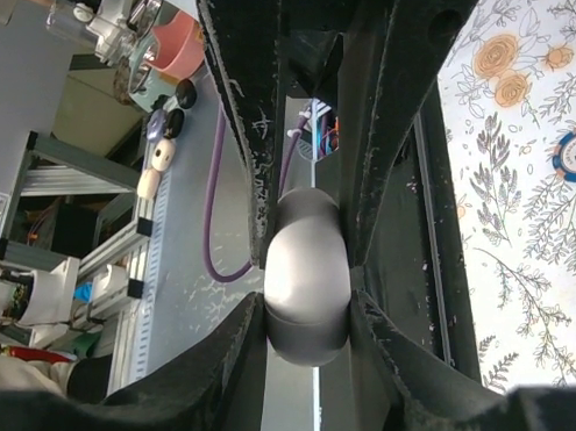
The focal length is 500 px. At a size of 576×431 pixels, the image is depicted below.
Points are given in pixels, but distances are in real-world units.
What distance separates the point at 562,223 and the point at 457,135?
0.123m

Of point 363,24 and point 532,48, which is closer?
point 363,24

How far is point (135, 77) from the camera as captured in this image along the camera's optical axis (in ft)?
3.363

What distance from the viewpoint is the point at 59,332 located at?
0.971 meters

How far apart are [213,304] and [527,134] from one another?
1.335ft

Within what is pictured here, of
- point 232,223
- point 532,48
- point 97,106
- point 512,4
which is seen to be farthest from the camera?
point 97,106

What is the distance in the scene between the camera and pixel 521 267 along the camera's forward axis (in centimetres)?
33.6

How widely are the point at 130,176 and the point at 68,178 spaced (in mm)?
289

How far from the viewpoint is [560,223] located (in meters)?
0.325

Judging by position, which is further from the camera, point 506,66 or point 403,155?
point 403,155

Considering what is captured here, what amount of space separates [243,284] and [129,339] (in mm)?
290

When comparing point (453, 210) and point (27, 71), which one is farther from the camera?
point (27, 71)

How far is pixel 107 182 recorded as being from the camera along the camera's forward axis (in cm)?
248.0

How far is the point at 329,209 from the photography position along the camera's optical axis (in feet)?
0.503

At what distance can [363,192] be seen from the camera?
0.140 meters

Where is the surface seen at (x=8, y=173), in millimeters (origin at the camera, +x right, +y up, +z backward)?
(-1168, 173, -2161)

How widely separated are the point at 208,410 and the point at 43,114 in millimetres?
2518

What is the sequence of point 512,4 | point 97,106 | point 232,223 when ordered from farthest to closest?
point 97,106 → point 232,223 → point 512,4

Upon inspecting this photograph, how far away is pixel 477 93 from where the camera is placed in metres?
0.414

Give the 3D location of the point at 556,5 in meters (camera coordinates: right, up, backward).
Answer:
(0.207, 0.162, -0.382)

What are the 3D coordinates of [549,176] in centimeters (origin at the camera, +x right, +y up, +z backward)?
(18.2, 2.7, -34.2)

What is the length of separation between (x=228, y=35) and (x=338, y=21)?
0.186 feet

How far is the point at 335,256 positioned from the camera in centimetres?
13.5
